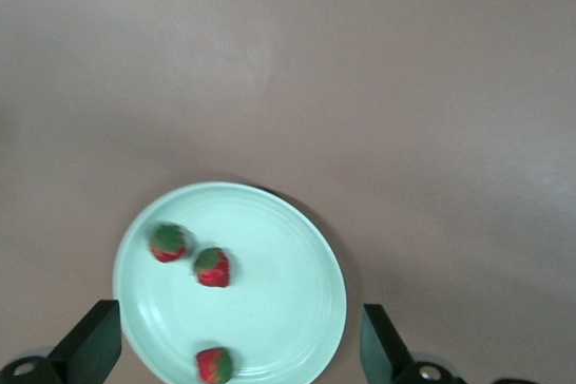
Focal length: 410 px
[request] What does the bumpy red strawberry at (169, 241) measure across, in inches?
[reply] 1.2
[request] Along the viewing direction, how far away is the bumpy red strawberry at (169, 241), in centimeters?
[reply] 35.6
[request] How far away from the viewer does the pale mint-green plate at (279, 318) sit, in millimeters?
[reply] 364
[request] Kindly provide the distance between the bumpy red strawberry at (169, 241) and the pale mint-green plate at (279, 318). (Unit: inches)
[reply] 4.7
